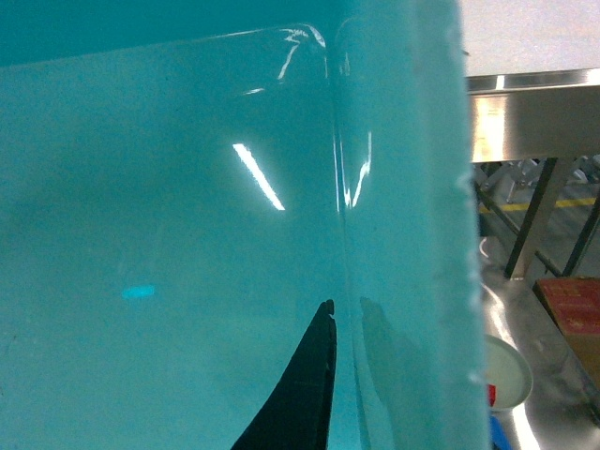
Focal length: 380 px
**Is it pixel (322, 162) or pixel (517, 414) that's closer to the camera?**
pixel (322, 162)

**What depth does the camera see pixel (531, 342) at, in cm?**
roughly 92.2 cm

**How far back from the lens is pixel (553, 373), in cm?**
roughly 84.4 cm

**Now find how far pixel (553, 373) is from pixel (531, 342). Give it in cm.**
roughly 9.1 cm

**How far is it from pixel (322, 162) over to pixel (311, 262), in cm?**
roughly 3.8 cm

